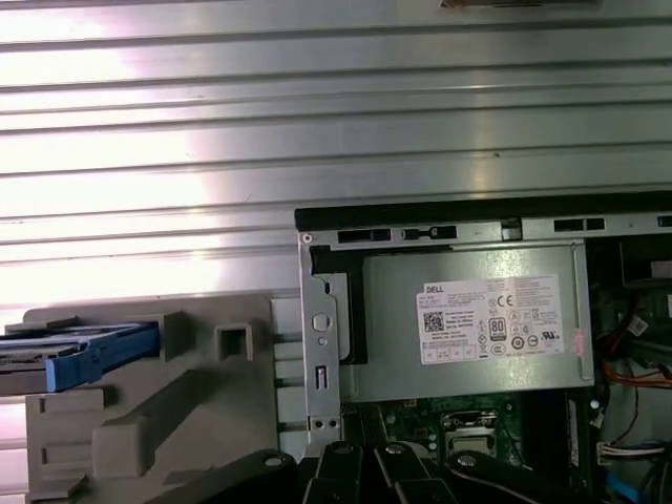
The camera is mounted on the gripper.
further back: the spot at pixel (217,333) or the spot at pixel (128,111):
spot at pixel (128,111)
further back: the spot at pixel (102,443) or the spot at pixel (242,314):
spot at pixel (242,314)
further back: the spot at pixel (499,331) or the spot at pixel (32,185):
spot at pixel (32,185)
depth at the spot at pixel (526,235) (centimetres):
21.2
